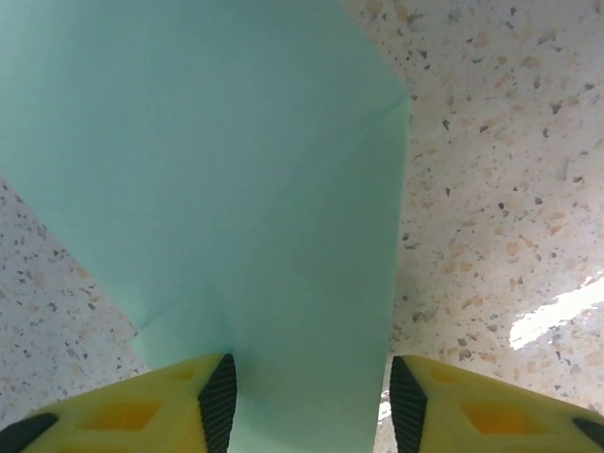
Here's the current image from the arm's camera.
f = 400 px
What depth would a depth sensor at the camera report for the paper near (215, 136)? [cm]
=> 11.1
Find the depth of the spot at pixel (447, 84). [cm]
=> 10.0
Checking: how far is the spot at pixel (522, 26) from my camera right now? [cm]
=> 9.4
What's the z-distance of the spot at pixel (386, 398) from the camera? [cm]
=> 11.2
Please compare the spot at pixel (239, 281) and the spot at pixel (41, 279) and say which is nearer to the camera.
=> spot at pixel (239, 281)
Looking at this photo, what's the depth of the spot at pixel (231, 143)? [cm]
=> 11.0
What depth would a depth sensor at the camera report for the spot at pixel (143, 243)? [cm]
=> 12.5
